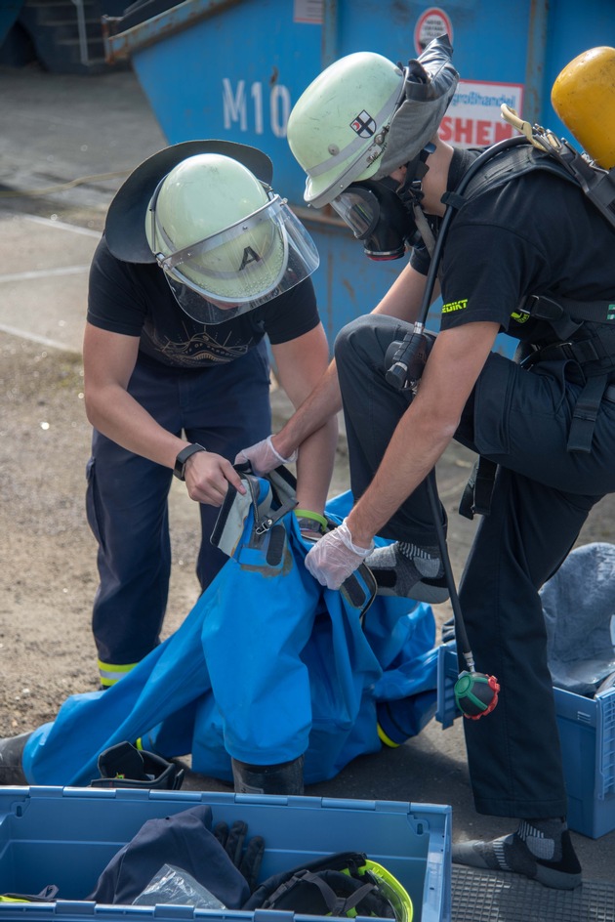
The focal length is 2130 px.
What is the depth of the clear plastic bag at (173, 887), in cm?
371.7
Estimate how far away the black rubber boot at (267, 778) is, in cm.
477.3
